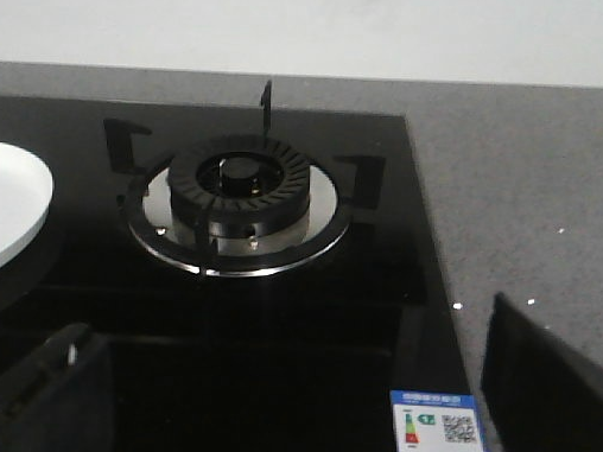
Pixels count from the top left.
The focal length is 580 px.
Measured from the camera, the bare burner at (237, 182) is forty-four centimetres away.
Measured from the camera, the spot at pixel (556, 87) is sixty-nine centimetres away.
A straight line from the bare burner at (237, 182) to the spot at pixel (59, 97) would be twenty-nine centimetres long.
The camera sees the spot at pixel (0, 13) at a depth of sixty-five centimetres.
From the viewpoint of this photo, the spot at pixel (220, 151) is forty-seven centimetres away.
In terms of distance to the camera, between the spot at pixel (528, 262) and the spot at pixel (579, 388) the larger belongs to the spot at pixel (528, 262).
